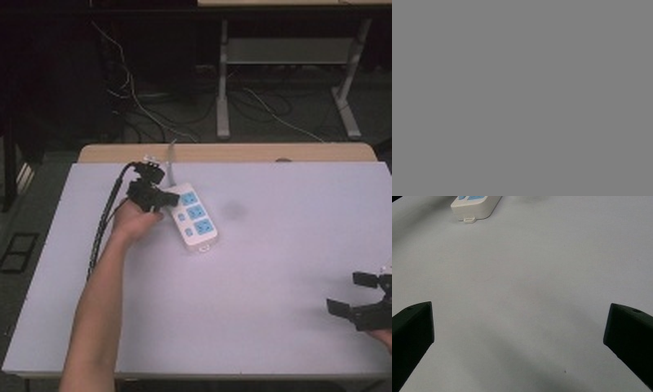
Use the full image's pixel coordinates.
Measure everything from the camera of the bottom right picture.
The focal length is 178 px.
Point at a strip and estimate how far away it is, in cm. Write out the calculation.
Position in the image: (475, 207)
Edge pixels: (451, 209), (493, 209)
Span in pixels = 493 - 451 = 42 px
Physical span ≈ 7.2 cm
Depth = focal length · physical span / span in pixels = 178 · 7.2 / 42 = 30.5 cm
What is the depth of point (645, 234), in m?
0.187
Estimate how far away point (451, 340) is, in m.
0.179
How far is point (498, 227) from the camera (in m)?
0.275
